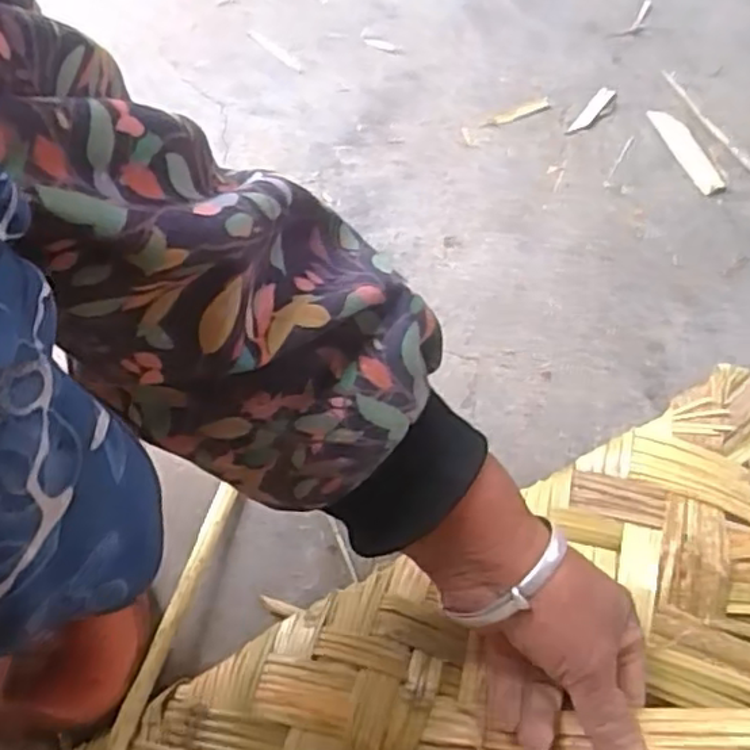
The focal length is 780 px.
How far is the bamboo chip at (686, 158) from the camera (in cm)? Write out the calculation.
Edges: (656, 111), (716, 193)
Physical size ≈ 7.2 cm
Apparent size = √((716 - 656)² + (193 - 111)²) = 102 px
Depth = focal length · physical size / apparent size = 780 · 7.2 / 102 = 55.1 cm
